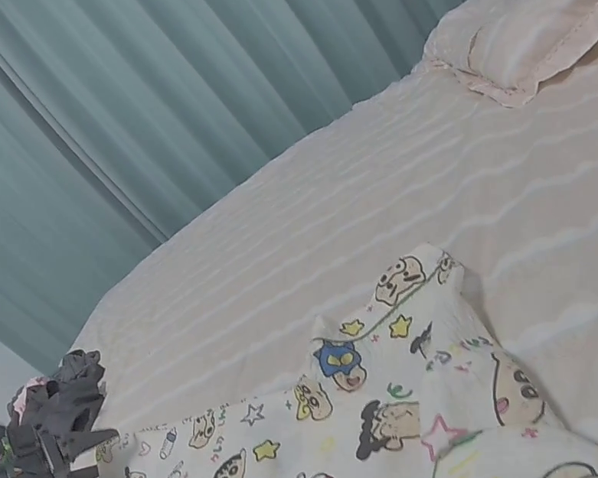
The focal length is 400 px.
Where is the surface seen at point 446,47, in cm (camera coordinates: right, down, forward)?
(31.4, -44.5, 84.2)

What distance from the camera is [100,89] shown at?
156.4 centimetres

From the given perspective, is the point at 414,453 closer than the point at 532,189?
Yes

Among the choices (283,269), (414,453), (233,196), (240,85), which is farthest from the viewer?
(240,85)

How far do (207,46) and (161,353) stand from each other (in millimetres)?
1221

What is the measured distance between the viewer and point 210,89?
153.7cm

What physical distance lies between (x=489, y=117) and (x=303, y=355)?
41.6 cm

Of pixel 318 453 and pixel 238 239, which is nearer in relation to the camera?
pixel 318 453

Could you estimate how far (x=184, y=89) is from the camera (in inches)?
60.78

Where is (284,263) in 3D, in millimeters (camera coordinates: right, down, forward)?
(-21, 35, 581)

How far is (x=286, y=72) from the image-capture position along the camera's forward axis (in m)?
1.483

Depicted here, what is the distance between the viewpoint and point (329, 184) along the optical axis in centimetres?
73.7

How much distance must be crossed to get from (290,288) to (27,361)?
269.9cm

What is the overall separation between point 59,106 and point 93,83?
0.657 feet

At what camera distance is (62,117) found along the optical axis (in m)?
1.624

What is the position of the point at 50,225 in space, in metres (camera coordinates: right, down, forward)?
(-1.221, -0.107, 1.864)

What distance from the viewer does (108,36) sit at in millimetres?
1461

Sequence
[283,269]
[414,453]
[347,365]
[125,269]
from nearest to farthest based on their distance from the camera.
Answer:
1. [414,453]
2. [347,365]
3. [283,269]
4. [125,269]

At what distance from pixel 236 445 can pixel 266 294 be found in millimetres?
241

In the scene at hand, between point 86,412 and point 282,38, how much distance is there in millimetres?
1330

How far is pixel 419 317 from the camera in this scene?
0.304 meters

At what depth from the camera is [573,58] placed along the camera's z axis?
0.484 m
